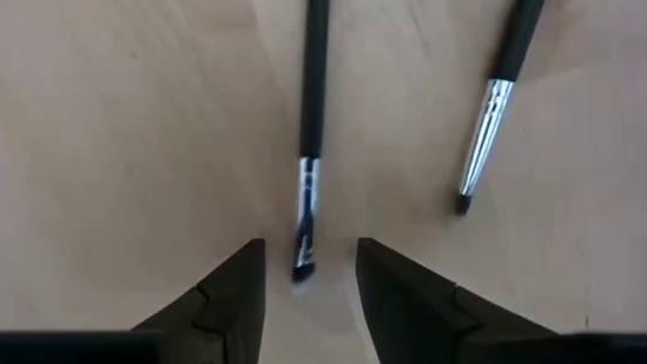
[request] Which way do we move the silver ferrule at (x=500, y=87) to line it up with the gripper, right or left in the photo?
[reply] left
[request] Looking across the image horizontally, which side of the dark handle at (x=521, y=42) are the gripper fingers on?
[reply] left
